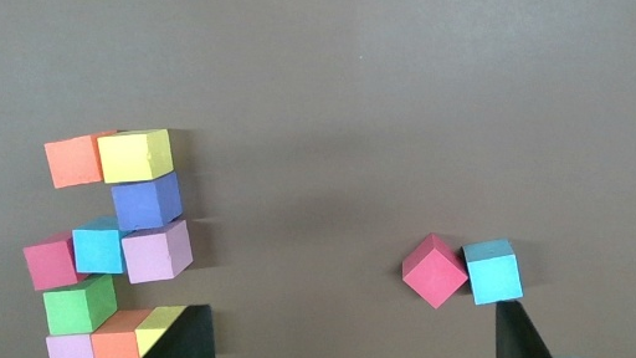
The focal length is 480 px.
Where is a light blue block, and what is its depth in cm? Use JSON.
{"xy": [491, 261], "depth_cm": 60.3}
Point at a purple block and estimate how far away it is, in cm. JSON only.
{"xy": [157, 252], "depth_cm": 60.8}
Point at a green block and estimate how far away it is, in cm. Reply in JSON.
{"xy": [77, 308], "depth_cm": 62.1}
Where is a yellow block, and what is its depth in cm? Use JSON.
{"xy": [132, 156], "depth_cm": 59.2}
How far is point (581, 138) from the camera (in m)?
0.63
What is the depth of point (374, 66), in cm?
62.9
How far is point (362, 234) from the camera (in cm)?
65.9
